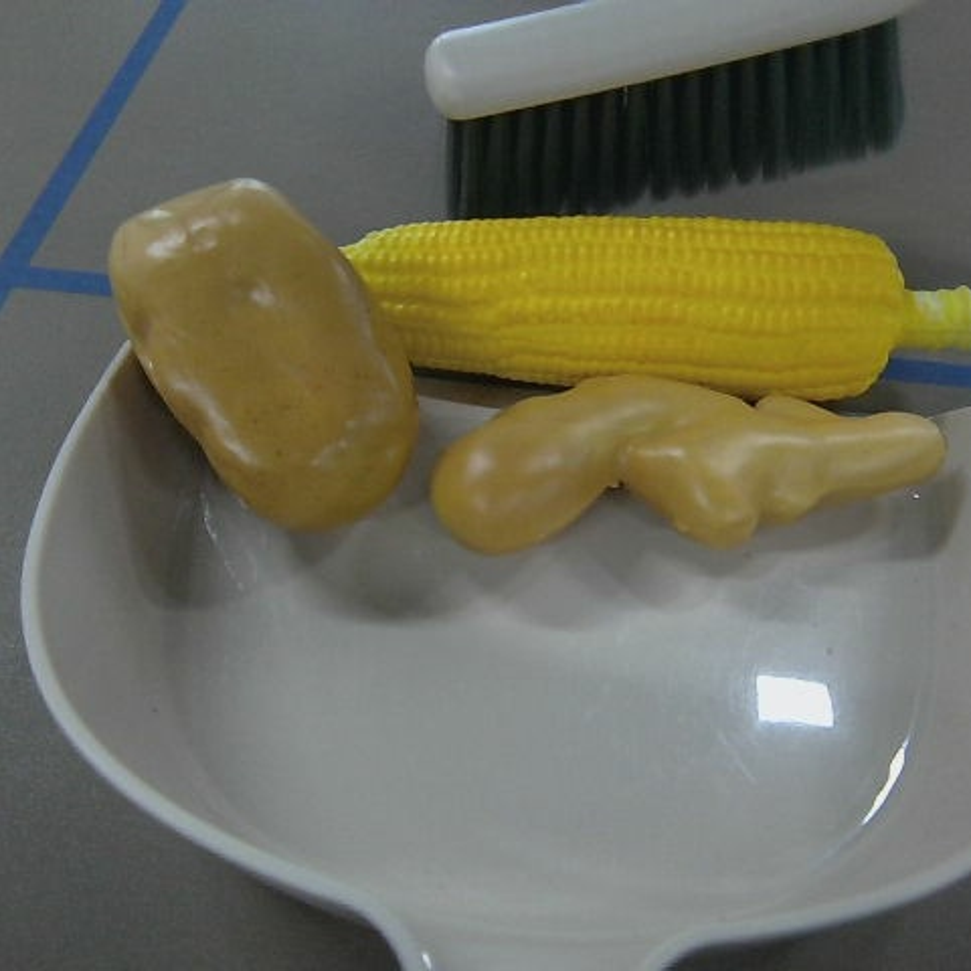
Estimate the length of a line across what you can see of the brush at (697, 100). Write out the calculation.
Actual span ~ 13.6 cm
Edge pixels: (443, 114), (900, 90)
Apparent span = sqrt((900 - 443)**2 + (114 - 90)**2) = 458 px
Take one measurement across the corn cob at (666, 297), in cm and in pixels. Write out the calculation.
Actual span ~ 4.5 cm
Edge pixels: (662, 375), (672, 218)
Apparent span = sqrt((672 - 662)**2 + (375 - 218)**2) = 157 px
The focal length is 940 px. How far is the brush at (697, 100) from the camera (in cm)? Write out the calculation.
Depth = focal length * actual span / apparent span = 940 * 13.6 / 458 = 27.9 cm
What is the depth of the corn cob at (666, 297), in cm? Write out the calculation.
Depth = focal length * actual span / apparent span = 940 * 4.5 / 157 = 26.9 cm
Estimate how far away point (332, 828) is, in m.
0.208
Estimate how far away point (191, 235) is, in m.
0.211
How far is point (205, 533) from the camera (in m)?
0.250
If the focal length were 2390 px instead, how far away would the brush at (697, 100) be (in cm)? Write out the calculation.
Depth = focal length * actual span / apparent span = 2390 * 13.6 / 458 = 71.0 cm
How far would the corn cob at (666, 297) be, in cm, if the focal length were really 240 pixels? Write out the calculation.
Depth = focal length * actual span / apparent span = 240 * 4.5 / 157 = 6.9 cm
